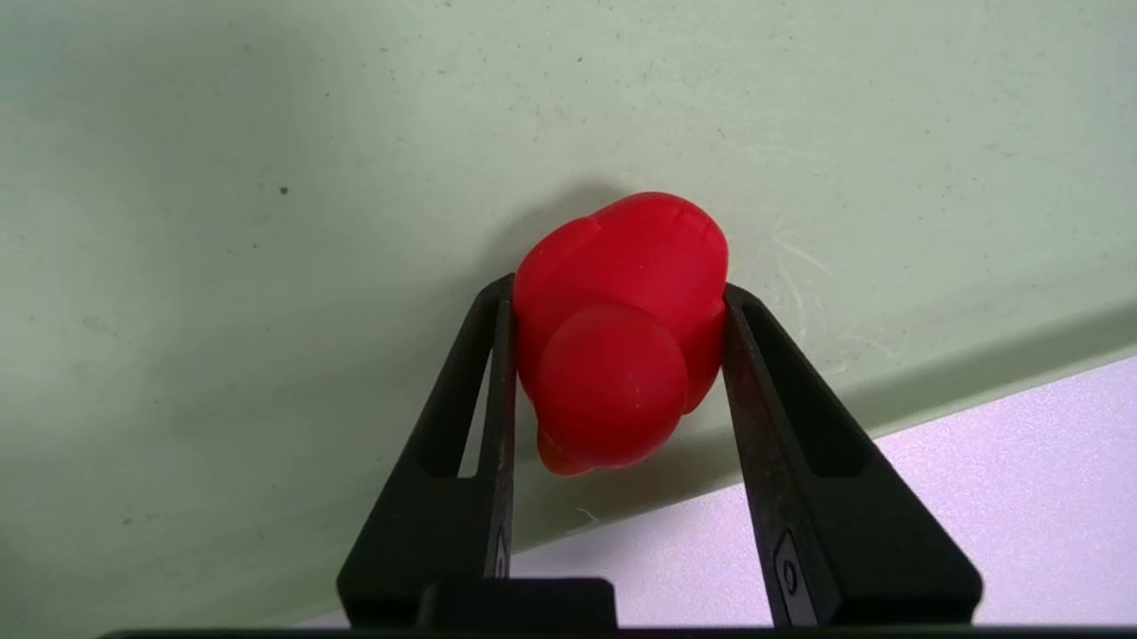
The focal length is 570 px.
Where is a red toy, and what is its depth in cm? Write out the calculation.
Location: (622, 278)
Endpoints: (615, 202), (633, 463)
Apparent span = sqrt((633 - 615)**2 + (463 - 202)**2) = 262 px
Physical span ~ 4.8 cm
Depth = focal length * physical span / apparent span = 570 * 4.8 / 262 = 10.4 cm
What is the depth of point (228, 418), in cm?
12.1
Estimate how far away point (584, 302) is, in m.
0.102
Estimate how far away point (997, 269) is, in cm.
13.3
